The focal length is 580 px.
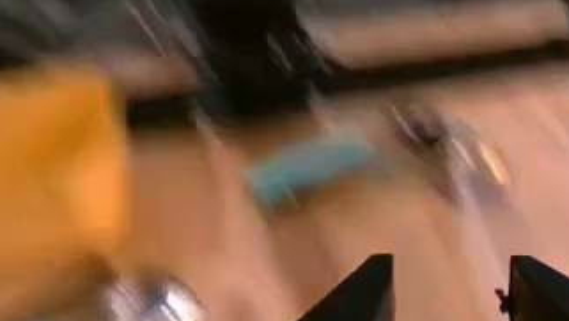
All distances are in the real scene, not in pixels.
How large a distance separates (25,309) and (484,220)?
31.7 cm

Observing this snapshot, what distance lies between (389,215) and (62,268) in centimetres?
23.3

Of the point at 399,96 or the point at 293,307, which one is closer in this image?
the point at 293,307

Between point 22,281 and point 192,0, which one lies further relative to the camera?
point 192,0

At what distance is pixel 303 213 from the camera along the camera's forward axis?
0.446 m

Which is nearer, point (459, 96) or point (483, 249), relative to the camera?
point (483, 249)

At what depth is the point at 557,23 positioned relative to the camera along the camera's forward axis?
0.641 m

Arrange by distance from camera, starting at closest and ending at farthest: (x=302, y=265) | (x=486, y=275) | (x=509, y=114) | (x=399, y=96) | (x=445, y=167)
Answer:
(x=486, y=275) → (x=302, y=265) → (x=445, y=167) → (x=509, y=114) → (x=399, y=96)

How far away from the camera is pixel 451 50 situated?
0.620 m

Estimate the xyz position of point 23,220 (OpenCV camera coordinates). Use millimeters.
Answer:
(-165, 40, 415)

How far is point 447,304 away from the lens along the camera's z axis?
354mm

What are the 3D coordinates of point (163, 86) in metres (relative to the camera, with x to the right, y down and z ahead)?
(-0.117, -0.075, 0.624)

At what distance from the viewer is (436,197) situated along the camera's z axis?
0.438 meters

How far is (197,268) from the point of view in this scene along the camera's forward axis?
1.368 ft

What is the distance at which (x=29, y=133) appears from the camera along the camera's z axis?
520 mm

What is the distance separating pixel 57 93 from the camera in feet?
1.668

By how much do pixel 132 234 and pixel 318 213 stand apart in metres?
0.138

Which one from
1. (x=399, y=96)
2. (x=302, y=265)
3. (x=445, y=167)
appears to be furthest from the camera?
(x=399, y=96)

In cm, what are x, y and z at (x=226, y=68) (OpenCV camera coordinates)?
(-5.1, -8.5, 56.0)

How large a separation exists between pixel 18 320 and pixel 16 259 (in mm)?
51

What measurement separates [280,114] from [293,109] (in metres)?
0.013

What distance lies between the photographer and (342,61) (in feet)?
2.053
